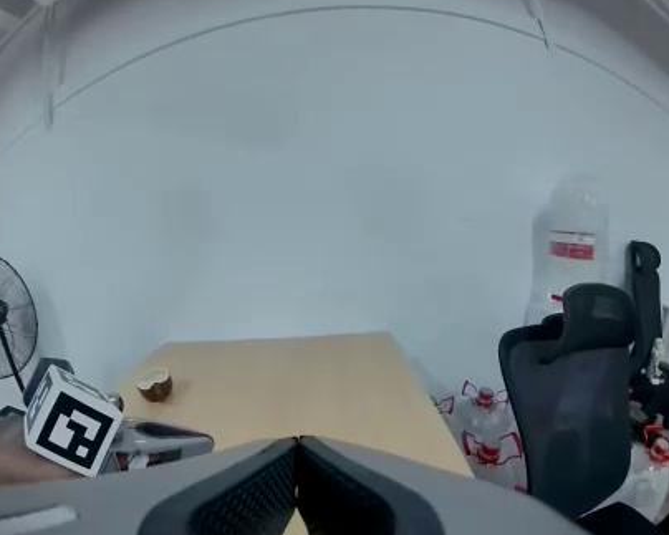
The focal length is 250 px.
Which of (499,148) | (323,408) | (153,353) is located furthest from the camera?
(499,148)

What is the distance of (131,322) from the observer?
0.945m

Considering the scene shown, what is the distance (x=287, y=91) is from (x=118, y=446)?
1.153 meters

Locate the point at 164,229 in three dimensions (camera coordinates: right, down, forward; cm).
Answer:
(-70.4, -18.7, 92.4)

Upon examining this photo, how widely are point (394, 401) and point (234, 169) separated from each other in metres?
0.964

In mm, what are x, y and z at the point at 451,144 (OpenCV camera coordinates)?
(468, -497, 961)

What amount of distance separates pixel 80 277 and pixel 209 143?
953 mm

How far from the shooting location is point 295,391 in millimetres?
597

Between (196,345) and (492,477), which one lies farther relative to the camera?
(196,345)

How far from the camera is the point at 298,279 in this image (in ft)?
3.193

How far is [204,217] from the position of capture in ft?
3.058

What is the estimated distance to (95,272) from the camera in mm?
914

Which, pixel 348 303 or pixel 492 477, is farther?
pixel 348 303

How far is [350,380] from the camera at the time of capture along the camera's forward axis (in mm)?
647

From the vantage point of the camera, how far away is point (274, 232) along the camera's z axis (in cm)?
95.3

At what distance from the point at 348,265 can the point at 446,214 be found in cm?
44.0

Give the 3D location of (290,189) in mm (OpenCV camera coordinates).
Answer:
(-161, -298, 943)

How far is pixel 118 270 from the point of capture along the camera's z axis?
92.2 cm

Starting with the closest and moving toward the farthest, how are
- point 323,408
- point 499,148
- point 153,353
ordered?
point 323,408 → point 153,353 → point 499,148

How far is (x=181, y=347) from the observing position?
92.3 centimetres

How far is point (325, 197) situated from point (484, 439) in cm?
103.4

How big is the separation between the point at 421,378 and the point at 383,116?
109.1 cm
